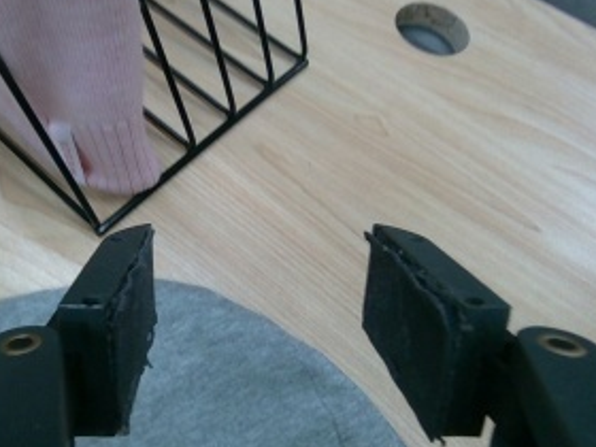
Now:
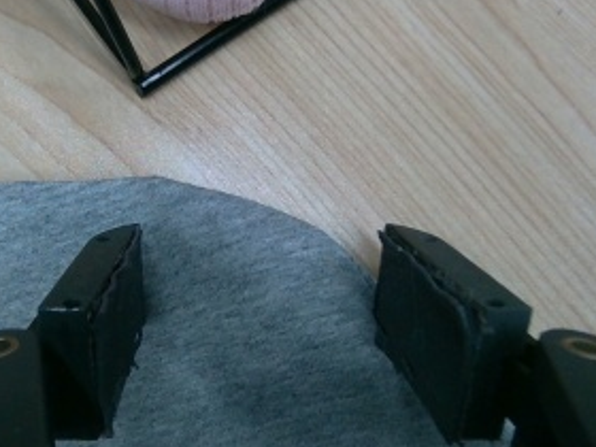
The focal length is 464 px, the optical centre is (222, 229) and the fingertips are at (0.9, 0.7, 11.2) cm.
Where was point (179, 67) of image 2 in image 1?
[119, 218]
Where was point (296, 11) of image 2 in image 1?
[178, 181]
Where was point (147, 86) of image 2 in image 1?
[102, 230]
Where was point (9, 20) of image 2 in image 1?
[16, 206]
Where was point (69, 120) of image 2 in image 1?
[59, 255]
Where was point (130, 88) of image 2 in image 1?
[93, 233]
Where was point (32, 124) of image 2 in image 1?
[38, 261]
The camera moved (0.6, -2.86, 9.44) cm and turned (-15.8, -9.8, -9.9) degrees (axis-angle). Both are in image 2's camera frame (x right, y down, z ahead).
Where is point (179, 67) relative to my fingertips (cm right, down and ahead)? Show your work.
In image 1: (119, 218)
Lens distortion: small
Corrected for the turn = (119, 218) rotated by (15.8, 9.8, 9.9) degrees = (212, 76)
Disparity in x = 212 − 179 = 33 px
Pixels from centre = 212 − 222 = -10 px
Depth = (focal length × move right − pixels from centre × move ahead) ÷ disparity = (464 × 0.6 − (-10) × 9.44) ÷ 33 = (278.4 − (-94.4)) ÷ 33 = 372.8 ÷ 33 = 11.3 cm
Right of the camera = (x − centre x) × depth ÷ focal length = (179 − 222) × 11.3 ÷ 464 = -1.0 cm
Down from the camera = (y − centre y) × depth ÷ focal length = (67 − 229) × 11.3 ÷ 464 = -3.9 cm
Offset = (right, down, depth) − fingertips = (-1.0, -3.9, 11.3) − (0.9, 0.7, 11.2) = (-1.9, -4.6, 0.1) cm
If I closed now, would that point be between the fingertips? no
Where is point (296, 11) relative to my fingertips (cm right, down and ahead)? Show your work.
In image 1: (178, 181)
Lens distortion: small
Corrected for the turn = (178, 181) rotated by (15.8, 9.8, 9.9) degrees = (279, 44)
Disparity in y = 44 − 11 = 33 px
Pixels from centre = 44 − 229 = -185 px
Depth = (focal length × move down − pixels from centre × move ahead) ÷ disparity = (464 × (-2.86) − (-185) × 9.44) ÷ 33 = (-1327.04 − (-1746.4)) ÷ 33 = 419.36 ÷ 33 = 12.7 cm
Right of the camera = (x − centre x) × depth ÷ focal length = (296 − 222) × 12.7 ÷ 464 = 2.0 cm
Down from the camera = (y − centre y) × depth ÷ focal length = (11 − 229) × 12.7 ÷ 464 = -6.0 cm
Offset = (right, down, depth) − fingertips = (2.0, -6.0, 12.7) − (0.9, 0.7, 11.2) = (1.1, -6.7, 1.5) cm
If I closed now, would that point be between the fingertips? no
